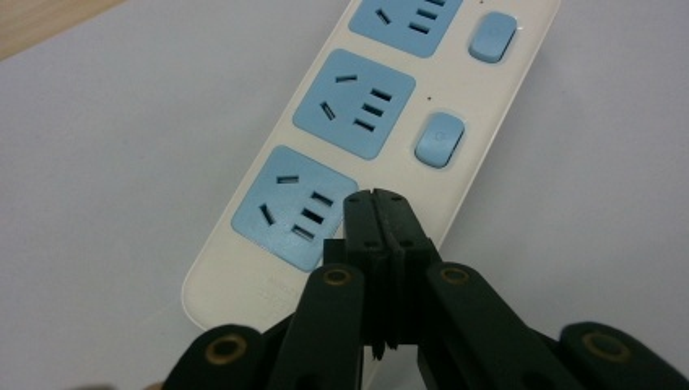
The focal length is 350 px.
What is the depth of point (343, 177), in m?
0.118
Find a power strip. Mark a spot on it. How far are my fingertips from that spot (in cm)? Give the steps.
Where the fingertips would meet: at (374, 218), depth ≈ 11.4 cm
Power strip: at (389, 125), depth ≈ 12.0 cm
Ahead = object depth - fingertip depth = 12.0 - 11.4 = 0.6 cm
Right of the fingertips ≈ 0.6 cm
Down from the fingertips ≈ -3.1 cm
Straight-line distance = sqrt(ahead^2 + right^2 + down^2) = sqrt(0.6^2 + 0.6^2 + (-3.1)^2) = 3.2 cm
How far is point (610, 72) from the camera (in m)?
0.143
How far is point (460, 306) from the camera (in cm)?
6.2
